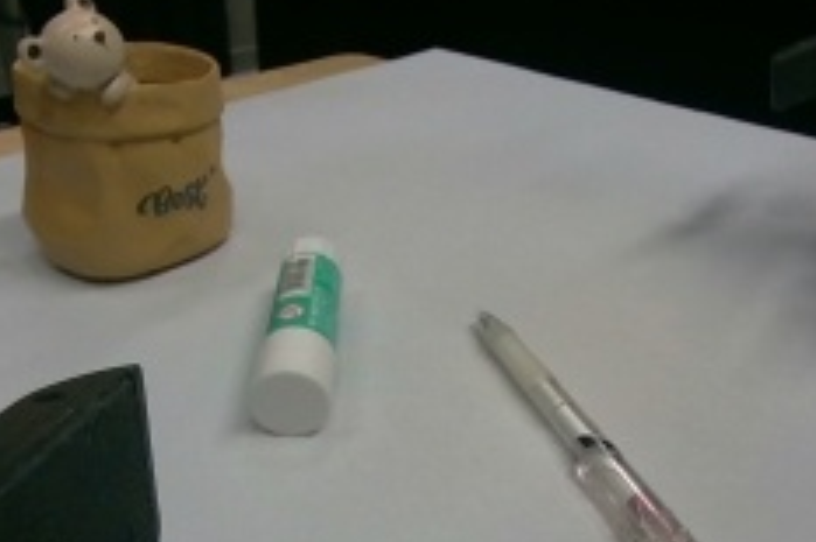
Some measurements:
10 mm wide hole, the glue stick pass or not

no

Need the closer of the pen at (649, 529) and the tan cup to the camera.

the pen

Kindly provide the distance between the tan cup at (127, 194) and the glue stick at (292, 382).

121 mm

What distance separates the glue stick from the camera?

232 mm

